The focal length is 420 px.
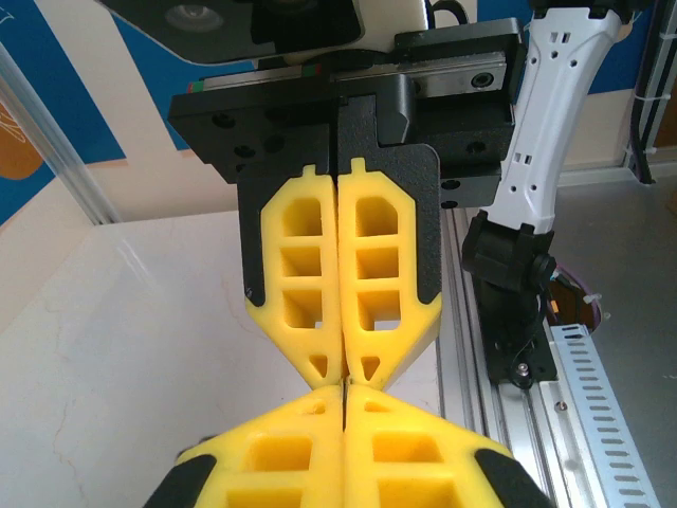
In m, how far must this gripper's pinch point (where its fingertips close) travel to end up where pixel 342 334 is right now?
0.020

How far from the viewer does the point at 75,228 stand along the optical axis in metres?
0.851

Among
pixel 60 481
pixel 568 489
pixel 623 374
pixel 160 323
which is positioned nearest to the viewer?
pixel 568 489

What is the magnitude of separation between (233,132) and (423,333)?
0.259 feet

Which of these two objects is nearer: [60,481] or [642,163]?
[60,481]

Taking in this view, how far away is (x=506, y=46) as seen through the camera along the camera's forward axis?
10.9 cm

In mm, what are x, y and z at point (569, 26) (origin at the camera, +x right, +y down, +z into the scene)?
(192, -189, 344)

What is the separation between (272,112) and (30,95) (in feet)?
2.782

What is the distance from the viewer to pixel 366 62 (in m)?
0.116

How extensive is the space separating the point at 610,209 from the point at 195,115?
67.2 cm

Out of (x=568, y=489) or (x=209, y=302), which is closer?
(x=568, y=489)

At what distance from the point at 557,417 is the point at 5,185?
2.943 ft

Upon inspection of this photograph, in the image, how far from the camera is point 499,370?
0.459 metres

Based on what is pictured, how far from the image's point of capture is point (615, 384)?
16.85 inches

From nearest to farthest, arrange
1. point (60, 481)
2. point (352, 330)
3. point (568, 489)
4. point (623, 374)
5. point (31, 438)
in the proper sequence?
point (352, 330), point (568, 489), point (623, 374), point (60, 481), point (31, 438)

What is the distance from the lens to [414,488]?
5.9 cm

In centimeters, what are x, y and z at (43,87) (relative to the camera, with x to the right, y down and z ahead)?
(-52.2, -29.3, 72.8)

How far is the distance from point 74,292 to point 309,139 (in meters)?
0.775

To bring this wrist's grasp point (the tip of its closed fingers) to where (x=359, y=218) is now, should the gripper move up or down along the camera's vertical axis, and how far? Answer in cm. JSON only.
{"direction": "up", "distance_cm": 4.4}

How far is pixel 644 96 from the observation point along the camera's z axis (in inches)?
23.58

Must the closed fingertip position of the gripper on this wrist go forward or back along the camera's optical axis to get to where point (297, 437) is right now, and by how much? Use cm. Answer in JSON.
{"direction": "back", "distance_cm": 2.2}

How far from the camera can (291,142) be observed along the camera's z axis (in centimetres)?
11.5

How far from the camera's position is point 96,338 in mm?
633

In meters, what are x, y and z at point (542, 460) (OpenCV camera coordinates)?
(0.192, 0.197, 0.391)

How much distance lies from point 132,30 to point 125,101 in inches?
5.05

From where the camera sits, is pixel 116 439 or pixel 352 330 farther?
pixel 116 439

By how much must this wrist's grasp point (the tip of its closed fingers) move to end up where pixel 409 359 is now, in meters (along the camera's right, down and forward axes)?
(0.017, -0.007, 0.014)
